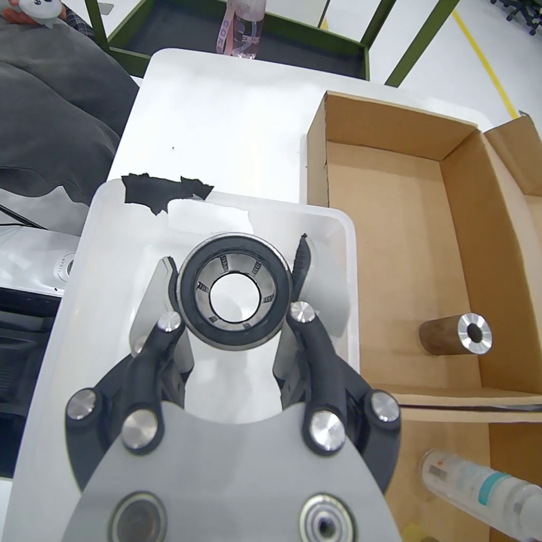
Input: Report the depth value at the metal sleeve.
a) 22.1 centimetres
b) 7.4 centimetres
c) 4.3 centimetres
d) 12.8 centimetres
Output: a
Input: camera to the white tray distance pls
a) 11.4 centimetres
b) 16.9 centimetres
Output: b
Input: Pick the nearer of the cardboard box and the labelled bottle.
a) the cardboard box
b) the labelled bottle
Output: b
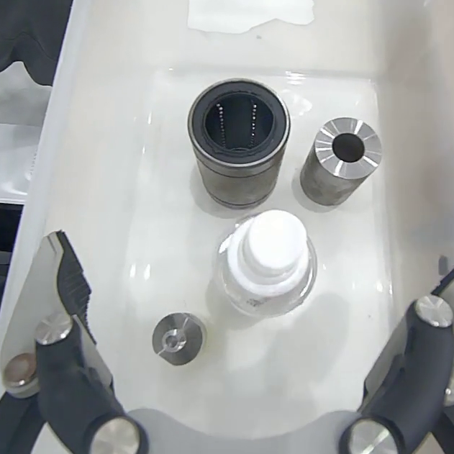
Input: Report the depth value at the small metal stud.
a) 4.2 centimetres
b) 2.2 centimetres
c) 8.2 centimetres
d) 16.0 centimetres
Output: d
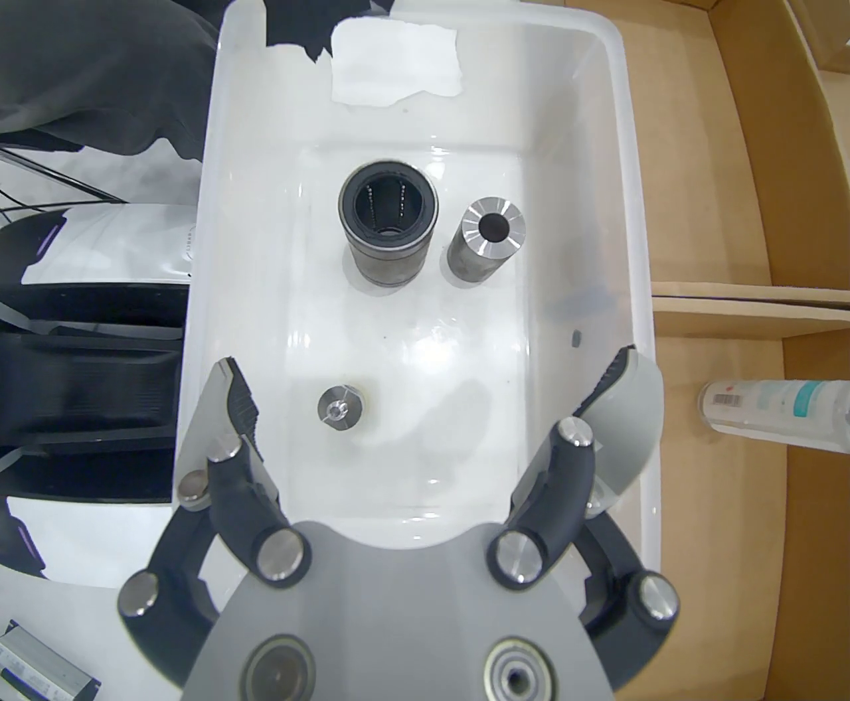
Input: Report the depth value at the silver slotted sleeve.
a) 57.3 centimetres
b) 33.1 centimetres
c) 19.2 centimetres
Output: c
